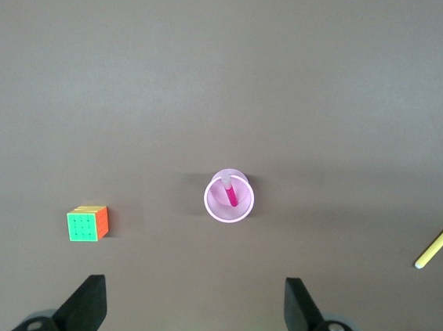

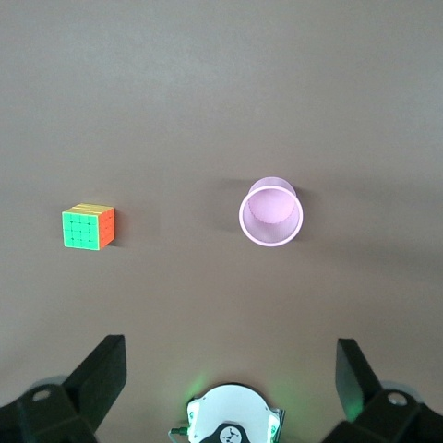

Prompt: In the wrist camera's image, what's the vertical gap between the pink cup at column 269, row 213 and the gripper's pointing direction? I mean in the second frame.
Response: up by 1.8 inches

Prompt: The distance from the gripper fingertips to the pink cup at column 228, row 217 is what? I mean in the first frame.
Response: 16.0 inches

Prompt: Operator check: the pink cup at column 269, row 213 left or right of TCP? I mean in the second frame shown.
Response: right

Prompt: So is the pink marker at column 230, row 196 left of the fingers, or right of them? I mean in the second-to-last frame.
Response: right

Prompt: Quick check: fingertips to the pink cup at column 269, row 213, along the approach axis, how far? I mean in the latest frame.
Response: 17.0 inches

